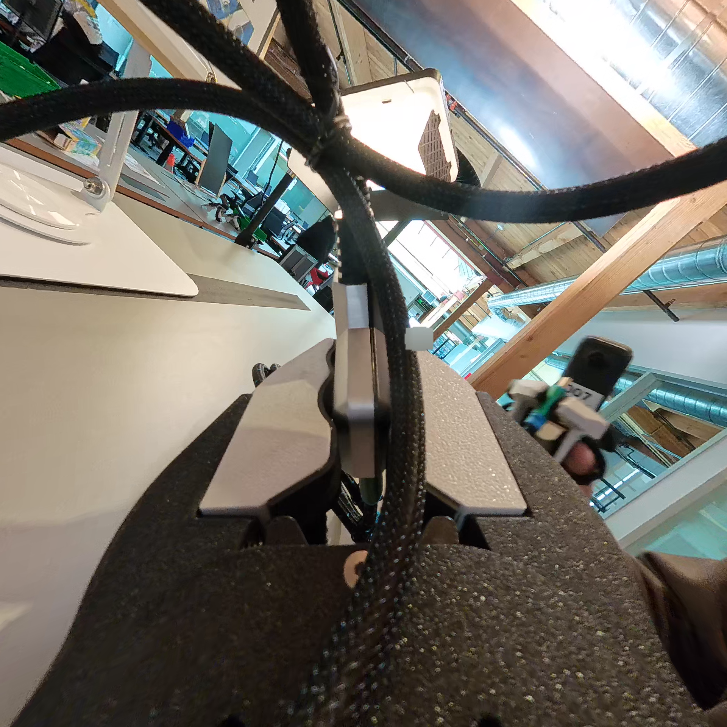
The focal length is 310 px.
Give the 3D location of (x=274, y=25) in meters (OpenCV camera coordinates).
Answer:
(-0.092, -0.349, 0.315)

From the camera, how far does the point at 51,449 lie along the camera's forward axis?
12.3 cm

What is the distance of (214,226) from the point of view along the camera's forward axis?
2190 mm

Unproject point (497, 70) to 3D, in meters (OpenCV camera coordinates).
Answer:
(0.796, -1.737, 1.809)

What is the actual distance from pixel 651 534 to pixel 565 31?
291.6 centimetres

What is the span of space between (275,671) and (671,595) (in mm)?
463

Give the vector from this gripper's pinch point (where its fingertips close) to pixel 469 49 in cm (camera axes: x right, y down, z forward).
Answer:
(63.3, -185.9, 167.3)

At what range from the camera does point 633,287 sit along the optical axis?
239.5cm

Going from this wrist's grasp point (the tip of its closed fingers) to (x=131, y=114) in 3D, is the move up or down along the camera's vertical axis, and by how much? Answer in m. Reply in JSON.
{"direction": "up", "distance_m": 0.207}

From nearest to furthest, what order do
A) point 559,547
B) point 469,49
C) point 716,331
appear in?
point 559,547, point 469,49, point 716,331

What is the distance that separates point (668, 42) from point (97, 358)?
207.7 centimetres

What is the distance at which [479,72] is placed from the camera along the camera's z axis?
6.003 ft

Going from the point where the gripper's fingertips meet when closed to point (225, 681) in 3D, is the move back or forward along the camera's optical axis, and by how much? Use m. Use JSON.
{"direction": "back", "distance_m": 0.105}

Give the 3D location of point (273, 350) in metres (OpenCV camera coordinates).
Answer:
(-0.105, -0.015, 0.355)

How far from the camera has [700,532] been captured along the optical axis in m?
1.759

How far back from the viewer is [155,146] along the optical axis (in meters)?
4.366

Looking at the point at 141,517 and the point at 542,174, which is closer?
the point at 141,517

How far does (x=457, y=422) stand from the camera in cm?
8.3

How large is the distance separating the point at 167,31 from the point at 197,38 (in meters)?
0.277

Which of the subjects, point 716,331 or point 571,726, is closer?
point 571,726

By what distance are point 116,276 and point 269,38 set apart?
0.988ft

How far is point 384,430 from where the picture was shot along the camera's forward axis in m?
0.089

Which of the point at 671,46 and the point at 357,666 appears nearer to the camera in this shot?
the point at 357,666

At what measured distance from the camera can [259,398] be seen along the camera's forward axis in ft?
0.302

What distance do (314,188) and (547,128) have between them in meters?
1.981

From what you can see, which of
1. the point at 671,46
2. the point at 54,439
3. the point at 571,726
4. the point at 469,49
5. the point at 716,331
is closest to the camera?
the point at 571,726

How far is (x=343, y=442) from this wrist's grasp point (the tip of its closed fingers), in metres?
0.063
